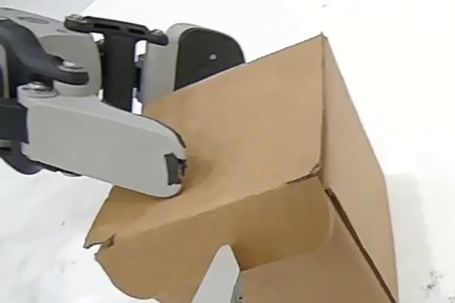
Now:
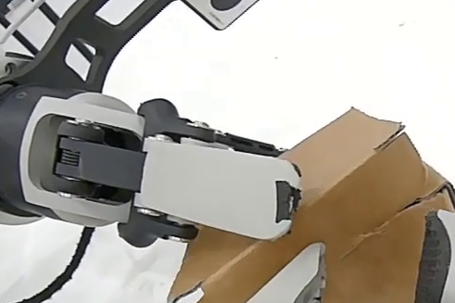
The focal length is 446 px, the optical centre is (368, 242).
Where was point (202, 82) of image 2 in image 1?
hidden
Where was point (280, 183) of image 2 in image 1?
moved
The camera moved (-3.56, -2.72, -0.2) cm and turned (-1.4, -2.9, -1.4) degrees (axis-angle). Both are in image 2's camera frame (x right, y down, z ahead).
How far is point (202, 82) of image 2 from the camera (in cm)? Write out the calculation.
In image 1: hidden, so can't triangulate
Depth by eye ≈ 40.1 cm
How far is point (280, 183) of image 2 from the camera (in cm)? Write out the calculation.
In image 1: it moved, so can't triangulate
Depth by eye ≈ 14.0 cm
